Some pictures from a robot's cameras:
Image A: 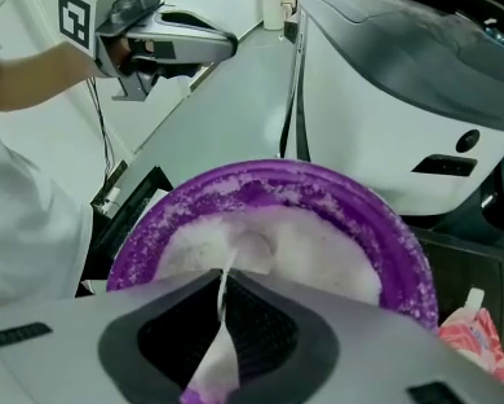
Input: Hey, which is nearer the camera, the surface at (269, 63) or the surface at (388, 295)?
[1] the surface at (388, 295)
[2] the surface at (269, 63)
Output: 1
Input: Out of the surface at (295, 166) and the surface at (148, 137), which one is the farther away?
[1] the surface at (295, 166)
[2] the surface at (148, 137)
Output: 2
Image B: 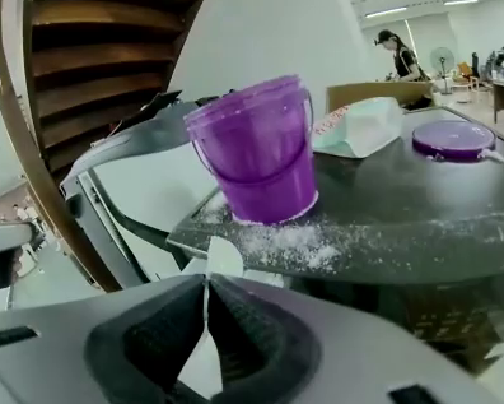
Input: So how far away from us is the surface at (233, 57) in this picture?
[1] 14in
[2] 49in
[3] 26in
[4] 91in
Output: 2
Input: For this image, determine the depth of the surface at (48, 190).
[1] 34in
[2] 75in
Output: 1
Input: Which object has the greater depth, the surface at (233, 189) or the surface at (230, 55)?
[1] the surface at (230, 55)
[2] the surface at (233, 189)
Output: 1
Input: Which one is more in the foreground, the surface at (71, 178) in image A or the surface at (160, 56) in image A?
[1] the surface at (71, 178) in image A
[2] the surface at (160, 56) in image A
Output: 2
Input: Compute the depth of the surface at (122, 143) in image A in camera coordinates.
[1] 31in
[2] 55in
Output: 2
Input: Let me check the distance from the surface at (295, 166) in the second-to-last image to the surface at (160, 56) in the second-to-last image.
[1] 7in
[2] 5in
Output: 1
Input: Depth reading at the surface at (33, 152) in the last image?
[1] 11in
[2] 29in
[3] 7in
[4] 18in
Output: 2
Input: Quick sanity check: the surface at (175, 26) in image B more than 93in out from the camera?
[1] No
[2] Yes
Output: 1
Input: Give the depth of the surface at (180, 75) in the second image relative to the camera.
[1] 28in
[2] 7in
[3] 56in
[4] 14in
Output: 3
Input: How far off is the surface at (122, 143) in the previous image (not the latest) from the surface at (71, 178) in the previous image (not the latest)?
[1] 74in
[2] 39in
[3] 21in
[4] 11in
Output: 3
